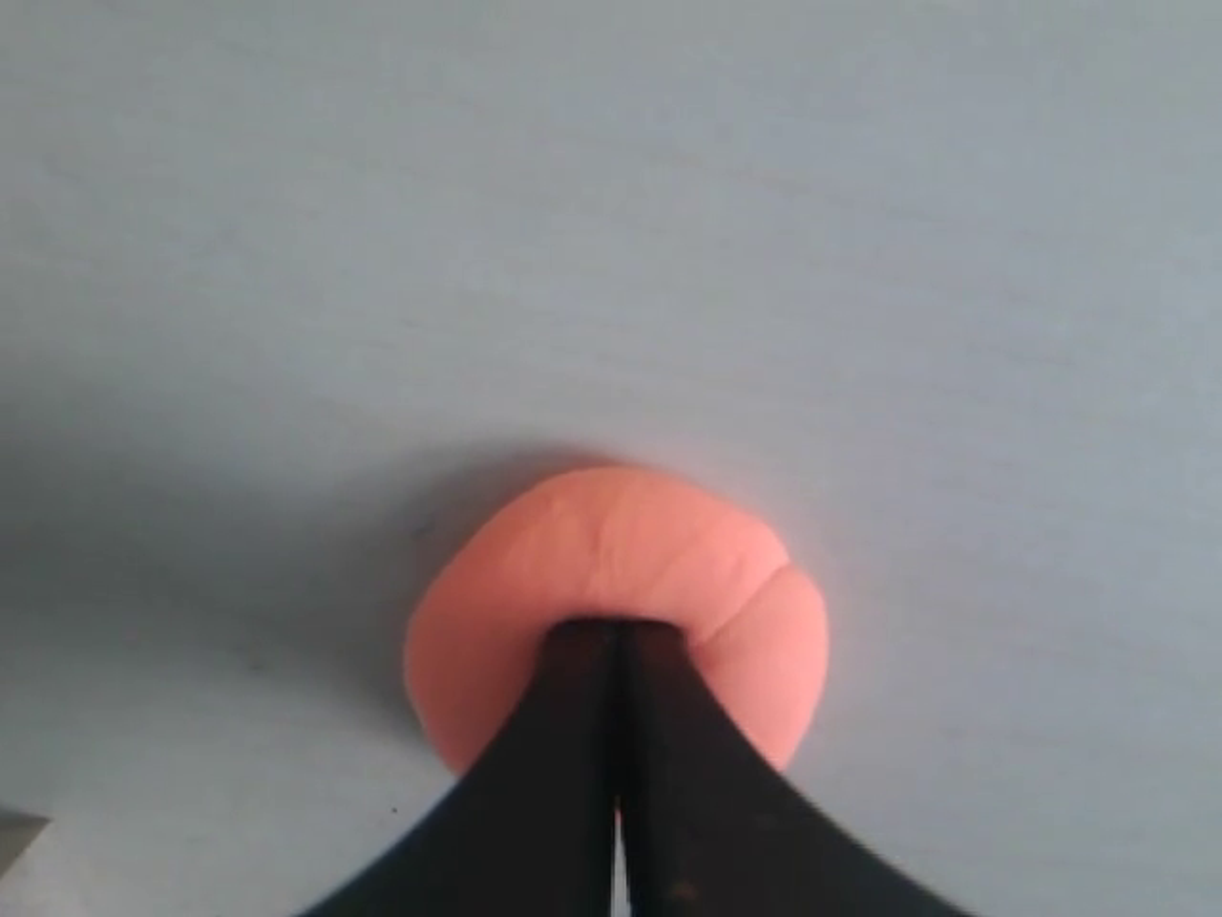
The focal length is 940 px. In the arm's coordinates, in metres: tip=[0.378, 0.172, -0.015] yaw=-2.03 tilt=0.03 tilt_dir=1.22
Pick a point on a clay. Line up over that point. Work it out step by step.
Clay: pixel (631, 562)
Going straight down, the gripper lands at: (620, 656)
Error right in the picture ≈ 0.001 m
Error up in the picture ≈ 0.020 m
Picture right, in the arm's axes = (cos(yaw), sin(yaw)) = (cos(-2.03), sin(-2.03)) = (-0.443, -0.896)
Picture up, in the arm's axes = (-sin(yaw), cos(yaw)) = (0.896, -0.443)
Move = error right × picture right + error up × picture up = 0.001 × (-0.443, -0.896) + 0.020 × (0.896, -0.443) = (0.017, -0.010) m
Goal = tip + move = (0.378, 0.172) + (0.017, -0.010) = (0.395, 0.162) m
Distance to move = √(0.017² + (-0.010)²) = 0.01972 m
Lined up already (within 0.02 m)? 0.01972 < 0.02, so yes
